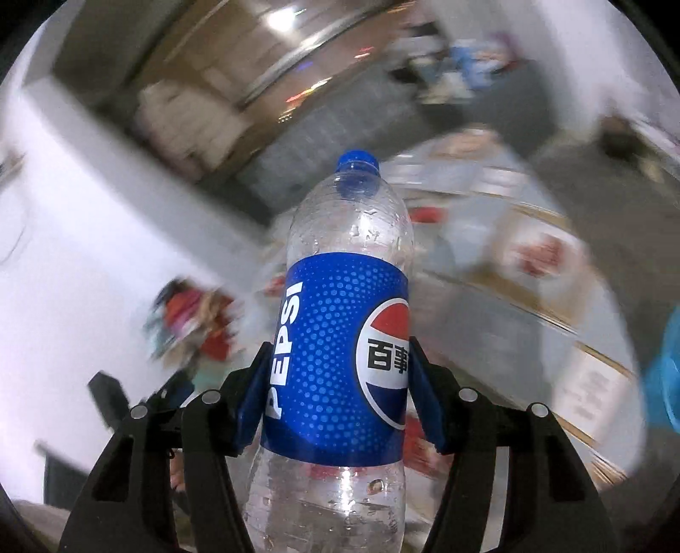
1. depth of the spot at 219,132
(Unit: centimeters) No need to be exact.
164 centimeters.
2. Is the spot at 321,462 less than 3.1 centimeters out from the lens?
no
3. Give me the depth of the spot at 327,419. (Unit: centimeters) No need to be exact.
Close to 8 centimeters.
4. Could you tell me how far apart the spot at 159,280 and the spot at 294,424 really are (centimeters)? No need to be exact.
Around 166 centimeters.
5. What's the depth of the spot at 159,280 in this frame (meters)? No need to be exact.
The camera is 1.34 meters from the spot at 159,280.
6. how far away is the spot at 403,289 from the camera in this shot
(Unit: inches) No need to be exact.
4 inches, roughly.
